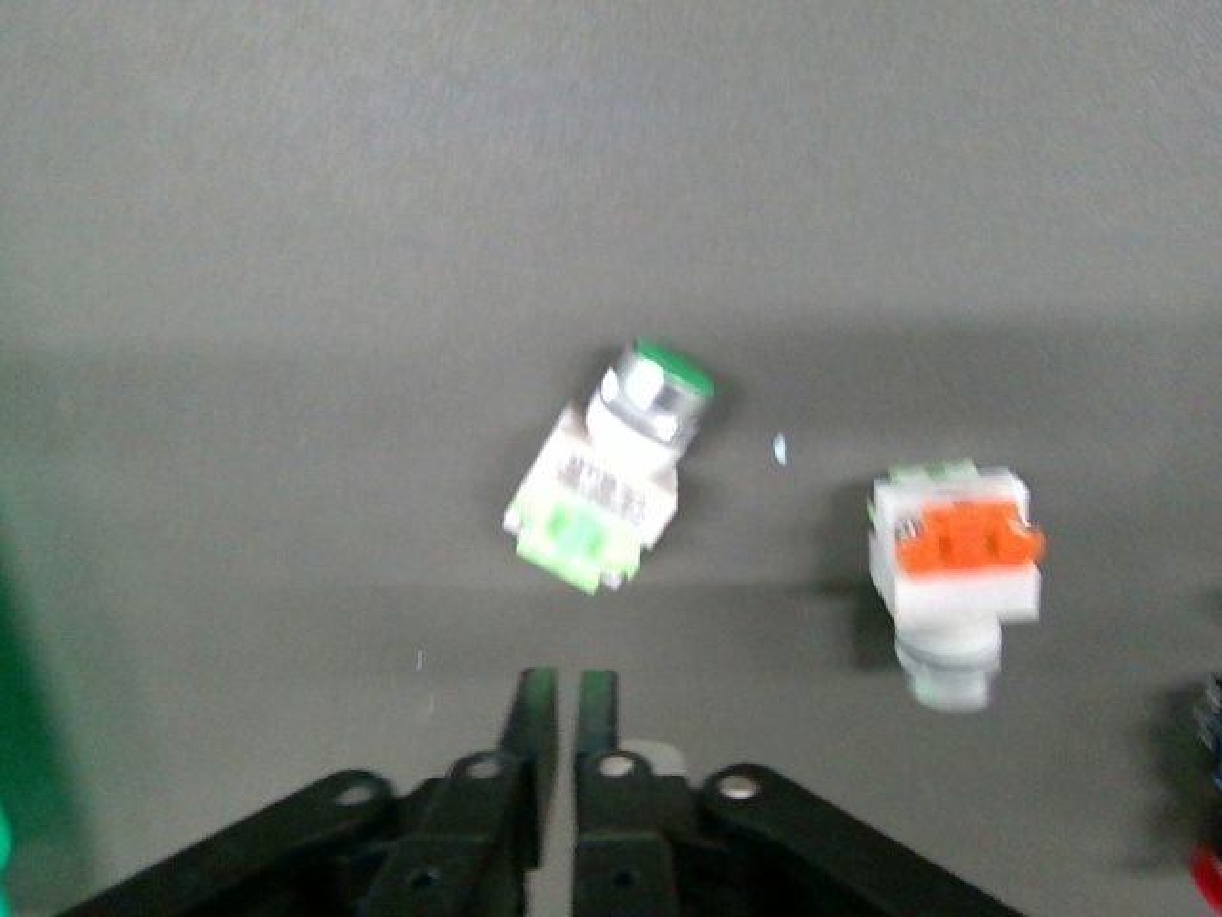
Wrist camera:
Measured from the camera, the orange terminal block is seven inches away.
